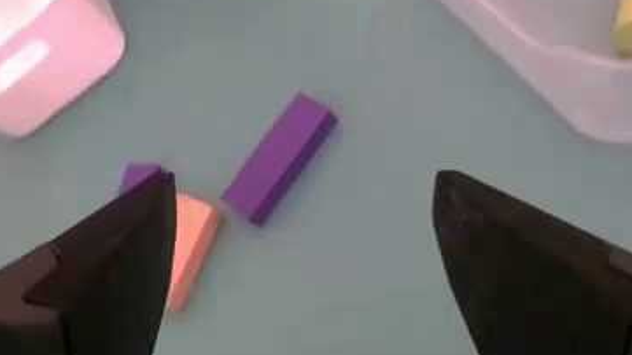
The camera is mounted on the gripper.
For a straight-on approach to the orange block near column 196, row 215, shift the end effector four centimetres left and eleven centimetres down.
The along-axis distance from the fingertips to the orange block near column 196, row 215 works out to seventeen centimetres.
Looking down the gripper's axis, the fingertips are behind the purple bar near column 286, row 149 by eighteen centimetres.
